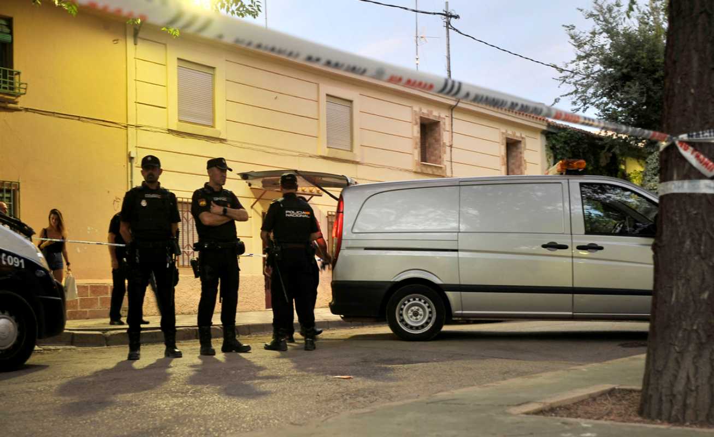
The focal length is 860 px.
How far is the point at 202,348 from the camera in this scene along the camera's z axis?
834 centimetres

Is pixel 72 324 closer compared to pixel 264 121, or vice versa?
pixel 72 324

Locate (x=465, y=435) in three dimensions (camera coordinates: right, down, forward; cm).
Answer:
(53, 105, 415)

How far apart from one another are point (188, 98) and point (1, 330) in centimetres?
954

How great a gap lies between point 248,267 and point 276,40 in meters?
13.3

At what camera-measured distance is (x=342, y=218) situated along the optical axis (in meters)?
9.94

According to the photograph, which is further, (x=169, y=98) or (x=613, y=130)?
(x=169, y=98)

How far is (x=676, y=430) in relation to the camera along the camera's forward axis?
4.21 metres

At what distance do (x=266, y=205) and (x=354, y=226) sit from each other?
7958 millimetres

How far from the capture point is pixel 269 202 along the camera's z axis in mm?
17625

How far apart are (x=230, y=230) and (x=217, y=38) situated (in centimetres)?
489

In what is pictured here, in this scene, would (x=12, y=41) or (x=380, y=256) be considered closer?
(x=380, y=256)

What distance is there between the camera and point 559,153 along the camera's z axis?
26.9m

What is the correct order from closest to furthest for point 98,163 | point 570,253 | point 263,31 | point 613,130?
point 263,31
point 613,130
point 570,253
point 98,163

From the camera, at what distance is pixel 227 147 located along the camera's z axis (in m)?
16.8

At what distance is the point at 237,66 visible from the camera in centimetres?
1717

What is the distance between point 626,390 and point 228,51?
13.2m

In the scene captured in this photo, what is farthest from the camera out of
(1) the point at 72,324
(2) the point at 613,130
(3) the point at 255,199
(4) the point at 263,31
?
(3) the point at 255,199

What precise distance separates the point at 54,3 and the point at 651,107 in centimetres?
1389

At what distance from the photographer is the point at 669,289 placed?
4.59 m

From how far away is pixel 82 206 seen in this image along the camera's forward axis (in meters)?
14.2

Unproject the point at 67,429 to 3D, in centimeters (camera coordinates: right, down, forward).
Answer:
(-162, 118, 480)

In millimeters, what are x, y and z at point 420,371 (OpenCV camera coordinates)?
(514, 1238, 6941)
